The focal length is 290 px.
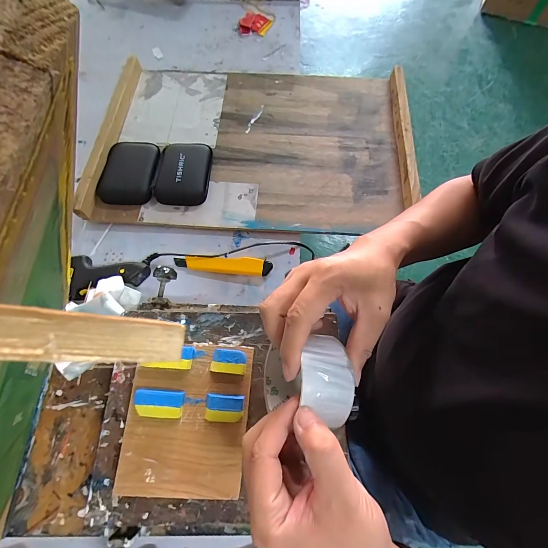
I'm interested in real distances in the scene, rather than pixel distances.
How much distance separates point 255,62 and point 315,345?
0.701 metres

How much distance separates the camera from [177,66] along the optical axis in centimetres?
67.0

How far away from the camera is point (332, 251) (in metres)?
0.545

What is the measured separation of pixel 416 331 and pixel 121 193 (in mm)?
531

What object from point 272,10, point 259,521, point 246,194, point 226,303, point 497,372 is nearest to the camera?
point 259,521

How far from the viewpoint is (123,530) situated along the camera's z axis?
31.6cm

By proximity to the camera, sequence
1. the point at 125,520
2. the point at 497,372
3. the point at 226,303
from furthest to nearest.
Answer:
the point at 226,303 → the point at 125,520 → the point at 497,372

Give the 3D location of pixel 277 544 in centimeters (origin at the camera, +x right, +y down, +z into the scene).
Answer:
(0.2, 17.5, 18.9)

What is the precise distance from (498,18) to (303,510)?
107.90 inches

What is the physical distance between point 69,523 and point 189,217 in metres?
0.441

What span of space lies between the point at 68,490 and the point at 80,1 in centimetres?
108.5

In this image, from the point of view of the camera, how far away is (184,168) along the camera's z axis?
21.13 inches

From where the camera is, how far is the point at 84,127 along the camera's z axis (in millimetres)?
658

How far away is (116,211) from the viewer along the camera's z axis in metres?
0.528

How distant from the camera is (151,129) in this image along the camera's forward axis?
0.604 meters

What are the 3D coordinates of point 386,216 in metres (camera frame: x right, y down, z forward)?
(0.199, -0.102, 0.516)

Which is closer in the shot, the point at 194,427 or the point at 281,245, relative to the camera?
the point at 194,427

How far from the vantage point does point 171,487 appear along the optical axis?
31.6 cm

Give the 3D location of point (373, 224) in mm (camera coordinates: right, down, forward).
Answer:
(176, -88, 515)

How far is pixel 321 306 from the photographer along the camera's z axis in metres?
0.233

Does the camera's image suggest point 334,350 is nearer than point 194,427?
Yes

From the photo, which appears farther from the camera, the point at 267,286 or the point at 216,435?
the point at 267,286

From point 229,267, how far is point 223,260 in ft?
0.059
